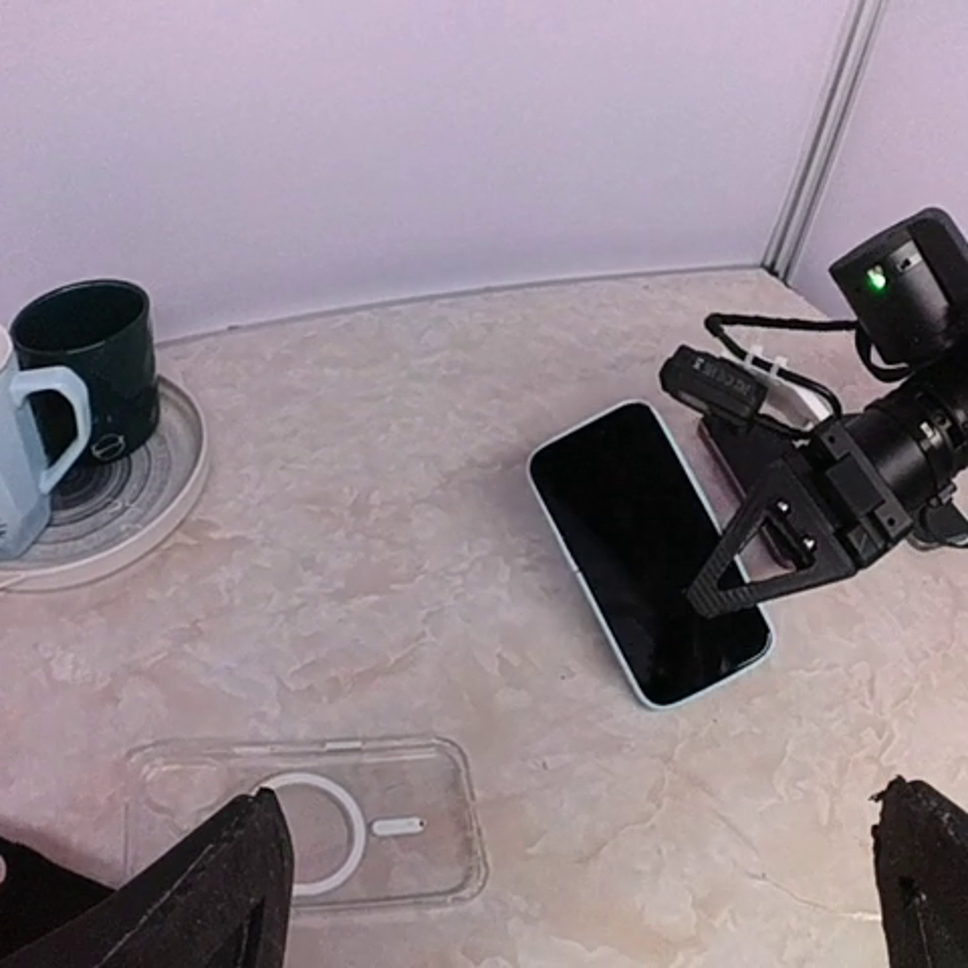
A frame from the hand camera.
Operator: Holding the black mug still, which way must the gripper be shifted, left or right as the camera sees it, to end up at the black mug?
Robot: Left
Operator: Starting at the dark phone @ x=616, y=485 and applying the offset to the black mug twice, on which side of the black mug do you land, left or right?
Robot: Left
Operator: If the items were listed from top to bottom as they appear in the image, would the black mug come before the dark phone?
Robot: Yes
